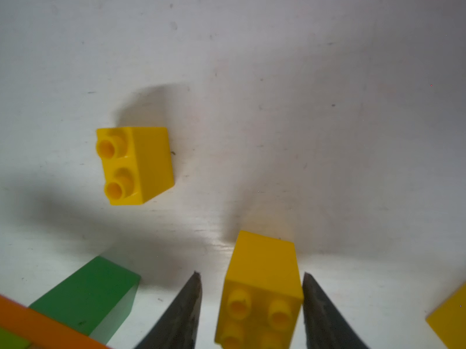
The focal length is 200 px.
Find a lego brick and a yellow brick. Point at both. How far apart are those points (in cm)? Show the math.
Lego brick: pixel (133, 149), depth: about 8.2 cm
Yellow brick: pixel (261, 293), depth: about 7.5 cm
Gap in the image plane: about 7.4 cm
Depth gap = 8.2 - 7.5 = 0.7 cm
Total distance = sqrt(gap in the image plane^2 + depth gap^2) = sqrt(7.4^2 + 0.7^2) = 7.4 cm
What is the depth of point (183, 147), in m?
0.107
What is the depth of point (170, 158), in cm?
10.6
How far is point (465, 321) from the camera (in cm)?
10.0
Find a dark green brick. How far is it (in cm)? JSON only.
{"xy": [88, 302], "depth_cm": 10.5}
